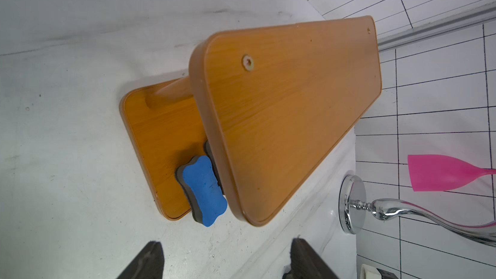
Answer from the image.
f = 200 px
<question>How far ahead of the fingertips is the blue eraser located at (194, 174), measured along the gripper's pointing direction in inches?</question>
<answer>approximately 4.5 inches</answer>
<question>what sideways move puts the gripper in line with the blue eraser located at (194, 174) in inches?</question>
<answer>1.1 inches to the left</answer>
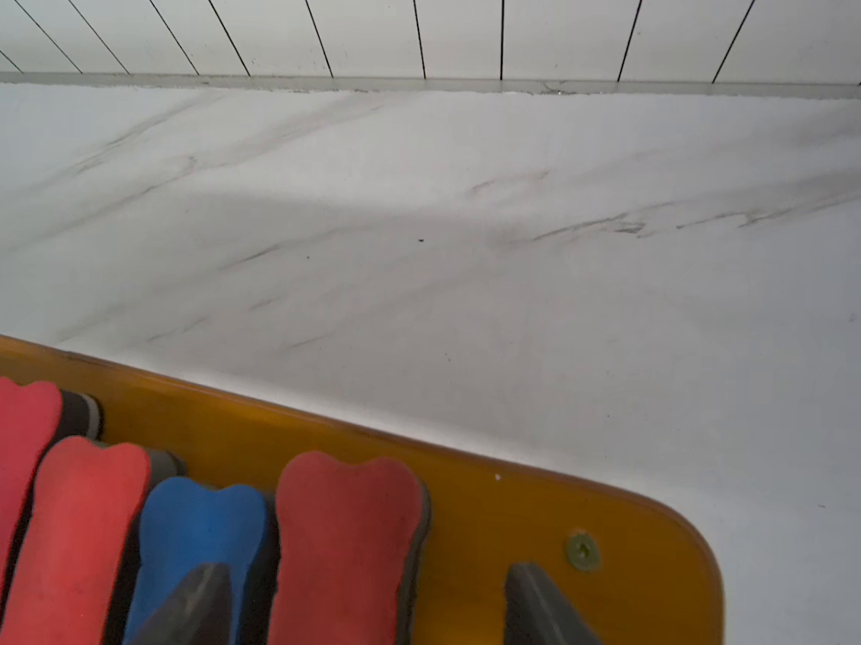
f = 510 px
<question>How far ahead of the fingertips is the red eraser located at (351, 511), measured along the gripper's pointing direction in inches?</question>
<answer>approximately 1.2 inches</answer>
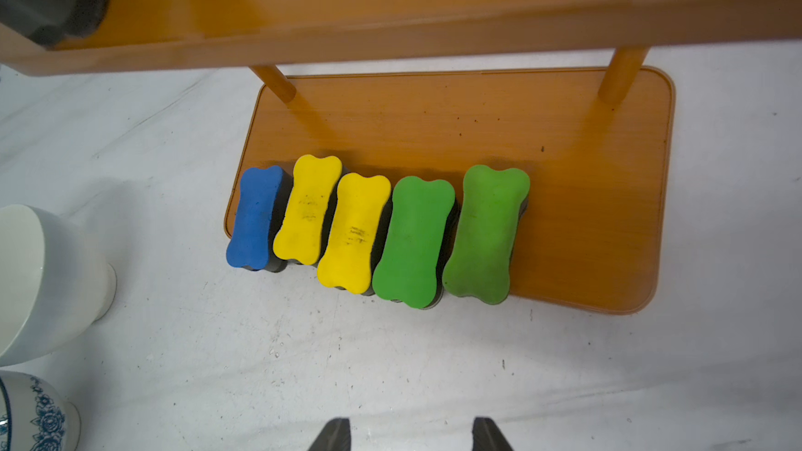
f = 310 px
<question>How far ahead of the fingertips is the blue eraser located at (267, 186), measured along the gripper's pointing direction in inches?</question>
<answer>approximately 6.2 inches</answer>
